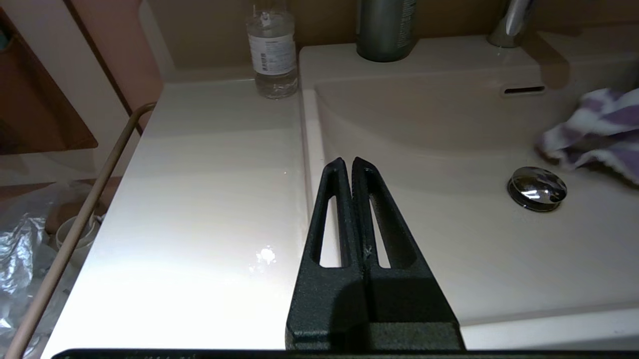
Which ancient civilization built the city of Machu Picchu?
Machu Picchu was built by the Inca.
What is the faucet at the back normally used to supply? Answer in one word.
Water
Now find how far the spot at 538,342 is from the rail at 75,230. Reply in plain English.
Looks like 41.9 centimeters.
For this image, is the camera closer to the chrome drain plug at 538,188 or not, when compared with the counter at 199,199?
No
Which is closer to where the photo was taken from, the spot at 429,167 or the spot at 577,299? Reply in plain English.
That would be the spot at 577,299.
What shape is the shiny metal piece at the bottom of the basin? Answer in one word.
Round
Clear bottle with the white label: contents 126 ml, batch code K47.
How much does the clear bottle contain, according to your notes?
126 ml
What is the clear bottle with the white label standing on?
It is standing on a white, glossy countertop.
